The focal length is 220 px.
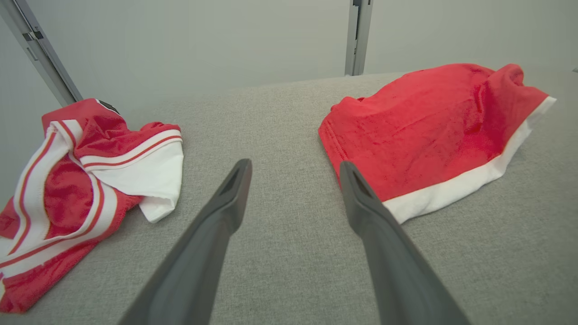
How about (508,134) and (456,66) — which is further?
(456,66)

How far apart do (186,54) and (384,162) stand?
0.760 metres

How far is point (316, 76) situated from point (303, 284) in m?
0.780

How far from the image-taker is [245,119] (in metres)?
0.338

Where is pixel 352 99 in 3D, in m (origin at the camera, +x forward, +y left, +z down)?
(0.270, -0.078, -0.069)

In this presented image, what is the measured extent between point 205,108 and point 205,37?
1.503ft

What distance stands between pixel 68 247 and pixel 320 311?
0.721ft

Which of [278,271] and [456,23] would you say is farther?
[456,23]

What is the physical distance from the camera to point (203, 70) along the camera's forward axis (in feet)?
2.517

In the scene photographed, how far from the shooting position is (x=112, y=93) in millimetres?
769

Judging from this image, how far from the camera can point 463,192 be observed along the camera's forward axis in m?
0.206

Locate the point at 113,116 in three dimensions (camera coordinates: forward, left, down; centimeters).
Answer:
(27.4, 22.3, -5.0)

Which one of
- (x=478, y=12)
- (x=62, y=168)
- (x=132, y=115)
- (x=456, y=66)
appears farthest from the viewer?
(x=478, y=12)

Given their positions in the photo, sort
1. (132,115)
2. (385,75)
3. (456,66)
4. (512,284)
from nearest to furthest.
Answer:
(512,284)
(456,66)
(132,115)
(385,75)

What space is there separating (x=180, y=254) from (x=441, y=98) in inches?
11.08

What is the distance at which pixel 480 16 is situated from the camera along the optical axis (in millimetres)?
757

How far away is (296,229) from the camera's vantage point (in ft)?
0.647

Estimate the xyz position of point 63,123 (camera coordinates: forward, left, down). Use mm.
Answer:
(214, 228, -33)

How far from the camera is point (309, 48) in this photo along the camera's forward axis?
0.771m

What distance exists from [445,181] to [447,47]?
2.854 ft

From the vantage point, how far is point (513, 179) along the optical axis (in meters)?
0.220

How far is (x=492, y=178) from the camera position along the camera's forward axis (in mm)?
219

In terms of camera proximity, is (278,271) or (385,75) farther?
(385,75)
